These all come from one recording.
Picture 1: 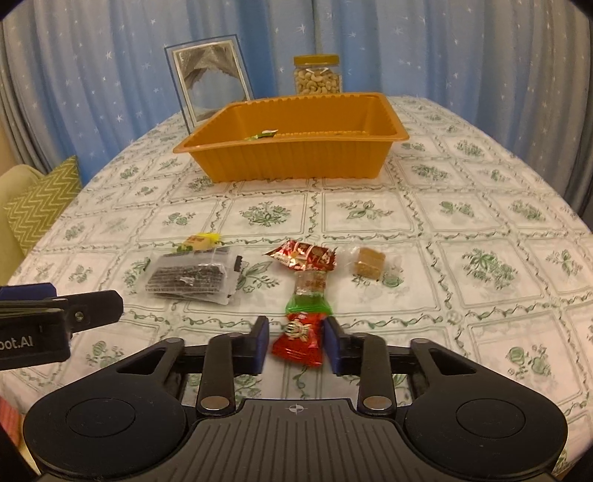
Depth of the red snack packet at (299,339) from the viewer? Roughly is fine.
153mm
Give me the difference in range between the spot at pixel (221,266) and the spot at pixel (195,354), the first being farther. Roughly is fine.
114mm
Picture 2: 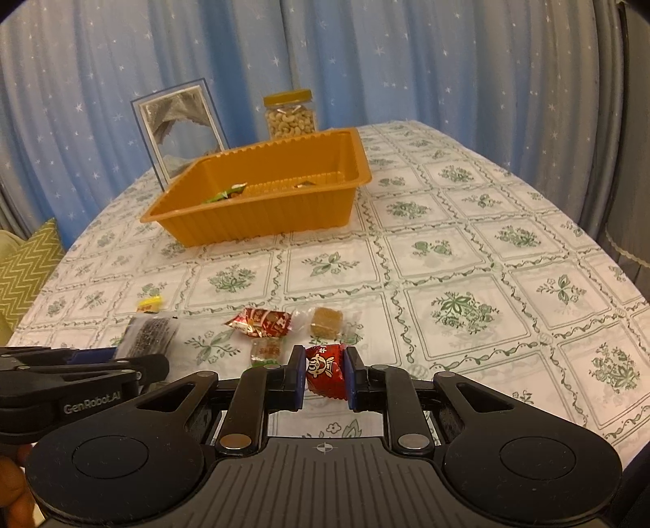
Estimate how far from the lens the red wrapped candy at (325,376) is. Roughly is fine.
129mm
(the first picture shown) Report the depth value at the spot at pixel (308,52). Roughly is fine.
638mm
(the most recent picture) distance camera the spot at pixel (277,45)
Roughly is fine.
611mm
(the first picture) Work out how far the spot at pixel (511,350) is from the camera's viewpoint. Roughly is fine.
133mm
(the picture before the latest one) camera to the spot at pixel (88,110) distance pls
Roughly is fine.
787mm
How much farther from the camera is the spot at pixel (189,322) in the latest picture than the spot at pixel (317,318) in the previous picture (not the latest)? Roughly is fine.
92mm
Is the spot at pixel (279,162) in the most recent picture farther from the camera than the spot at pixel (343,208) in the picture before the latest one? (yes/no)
yes
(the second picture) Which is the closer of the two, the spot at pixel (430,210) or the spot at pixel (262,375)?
the spot at pixel (262,375)
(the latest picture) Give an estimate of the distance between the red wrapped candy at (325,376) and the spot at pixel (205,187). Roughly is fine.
419mm
